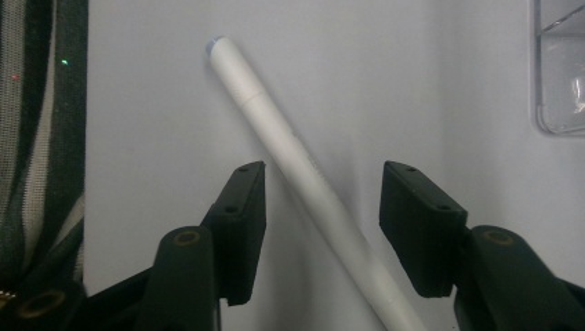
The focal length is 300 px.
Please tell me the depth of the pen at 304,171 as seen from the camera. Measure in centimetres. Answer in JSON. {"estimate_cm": 11.2}
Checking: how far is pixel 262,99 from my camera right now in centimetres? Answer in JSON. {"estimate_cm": 11.5}
